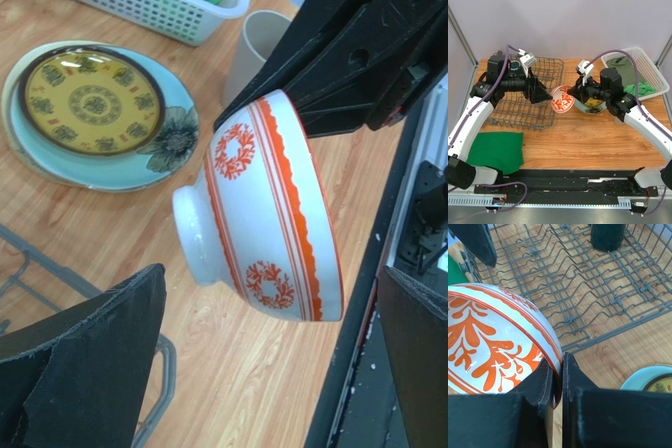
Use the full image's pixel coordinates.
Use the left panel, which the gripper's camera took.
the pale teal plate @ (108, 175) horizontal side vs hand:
Left
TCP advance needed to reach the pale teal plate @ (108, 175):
23 cm
